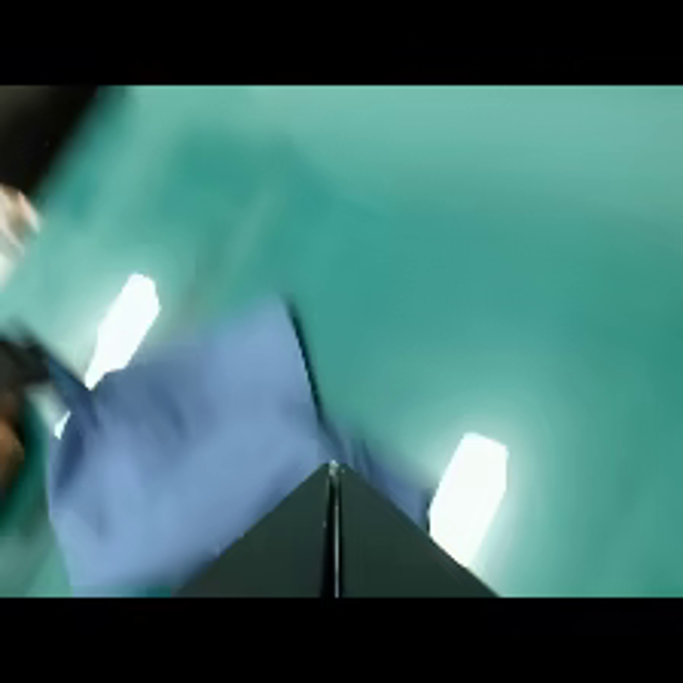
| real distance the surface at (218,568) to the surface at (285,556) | 1.2 cm |
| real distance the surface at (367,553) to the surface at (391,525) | 1.4 cm |
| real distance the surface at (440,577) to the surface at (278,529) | 3.2 cm |
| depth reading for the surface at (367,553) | 11.8 cm |
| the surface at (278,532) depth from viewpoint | 12.8 cm |
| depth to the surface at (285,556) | 11.8 cm |
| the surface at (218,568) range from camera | 11.4 cm |
